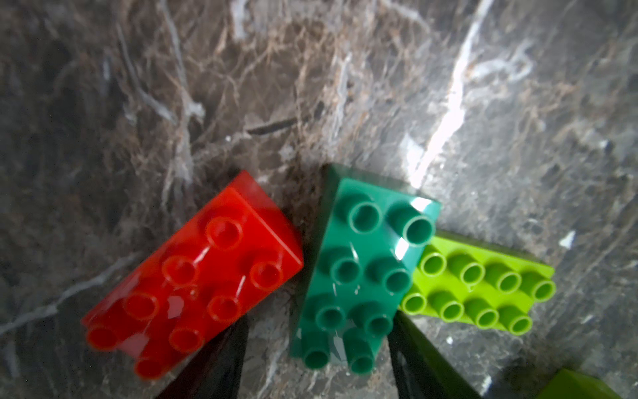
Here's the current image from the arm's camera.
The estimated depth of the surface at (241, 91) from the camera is 70mm.
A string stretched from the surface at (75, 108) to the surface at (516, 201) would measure 158mm.
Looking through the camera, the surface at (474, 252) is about 82mm away.
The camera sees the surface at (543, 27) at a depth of 71mm.
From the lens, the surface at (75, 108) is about 68mm away.
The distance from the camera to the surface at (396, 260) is 67mm.
